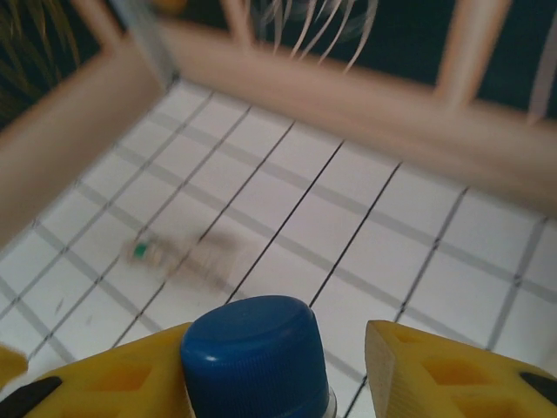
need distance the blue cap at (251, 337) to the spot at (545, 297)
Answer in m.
0.466 m.
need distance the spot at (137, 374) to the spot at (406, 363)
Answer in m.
0.054 m.
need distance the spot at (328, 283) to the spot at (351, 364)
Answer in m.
0.103 m.
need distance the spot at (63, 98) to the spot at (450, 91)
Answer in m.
0.659 m.
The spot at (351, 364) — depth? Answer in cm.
40.6 cm.
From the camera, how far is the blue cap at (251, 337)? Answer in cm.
7.2 cm.
